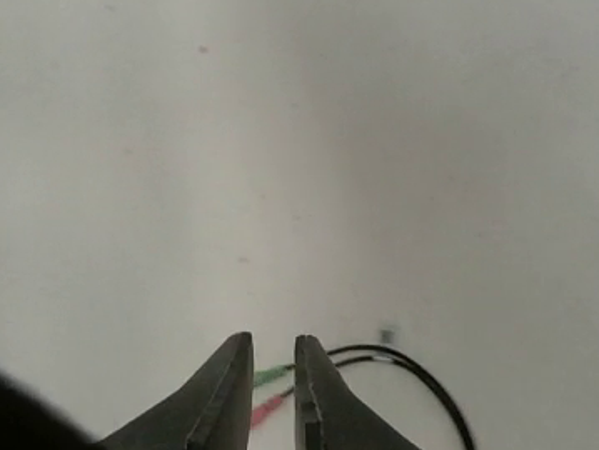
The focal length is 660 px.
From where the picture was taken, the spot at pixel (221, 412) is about 10 centimeters away.
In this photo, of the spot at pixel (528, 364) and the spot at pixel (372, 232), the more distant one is the spot at pixel (372, 232).
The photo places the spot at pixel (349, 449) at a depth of 8 centimeters.
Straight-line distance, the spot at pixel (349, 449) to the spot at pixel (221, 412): 2 centimeters.
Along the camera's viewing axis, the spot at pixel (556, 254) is 37 centimeters out.
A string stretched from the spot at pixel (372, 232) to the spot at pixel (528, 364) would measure 12 centimeters.
